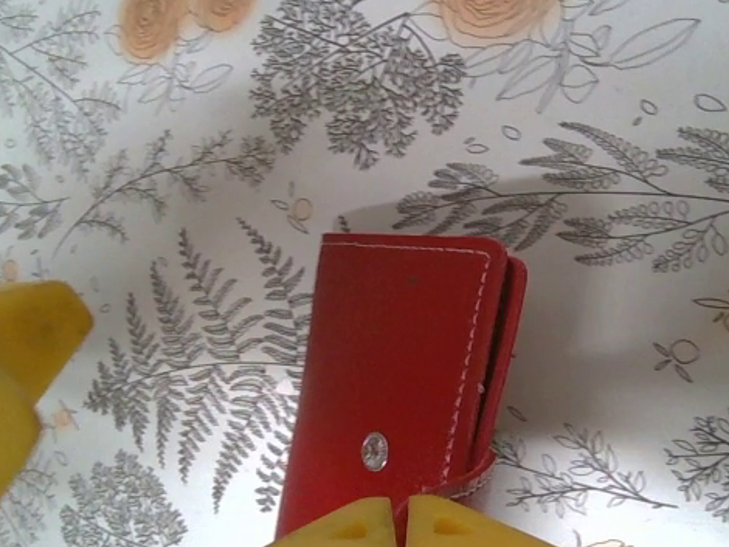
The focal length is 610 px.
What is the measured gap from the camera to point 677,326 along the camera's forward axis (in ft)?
0.45

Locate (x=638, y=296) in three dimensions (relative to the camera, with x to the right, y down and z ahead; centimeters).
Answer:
(6.6, 0.6, 14.3)

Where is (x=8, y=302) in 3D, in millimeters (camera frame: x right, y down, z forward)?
(-89, 7, 154)

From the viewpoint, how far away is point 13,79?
30.2 centimetres

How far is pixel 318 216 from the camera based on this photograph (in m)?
0.20

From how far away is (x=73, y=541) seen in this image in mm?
254

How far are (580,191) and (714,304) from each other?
0.04 metres

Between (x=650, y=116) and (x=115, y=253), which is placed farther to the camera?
(x=115, y=253)

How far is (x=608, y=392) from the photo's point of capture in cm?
14.5

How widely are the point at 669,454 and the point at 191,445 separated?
0.16 metres

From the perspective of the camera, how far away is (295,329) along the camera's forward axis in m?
0.20

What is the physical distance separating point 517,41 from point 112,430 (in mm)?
206

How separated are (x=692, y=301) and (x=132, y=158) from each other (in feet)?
0.69

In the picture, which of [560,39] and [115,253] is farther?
[115,253]

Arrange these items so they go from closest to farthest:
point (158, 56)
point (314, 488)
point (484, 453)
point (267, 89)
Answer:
point (484, 453) < point (314, 488) < point (267, 89) < point (158, 56)

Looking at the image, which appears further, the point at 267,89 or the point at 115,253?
the point at 115,253

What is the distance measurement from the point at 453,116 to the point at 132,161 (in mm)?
141

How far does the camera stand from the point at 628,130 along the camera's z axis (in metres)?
0.15

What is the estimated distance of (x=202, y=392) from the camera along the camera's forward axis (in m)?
0.22

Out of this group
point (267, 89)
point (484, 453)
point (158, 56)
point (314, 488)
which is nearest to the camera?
point (484, 453)

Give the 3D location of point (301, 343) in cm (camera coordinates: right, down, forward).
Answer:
(-2.0, 2.3, 19.6)

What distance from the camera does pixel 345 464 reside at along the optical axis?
14.6 cm
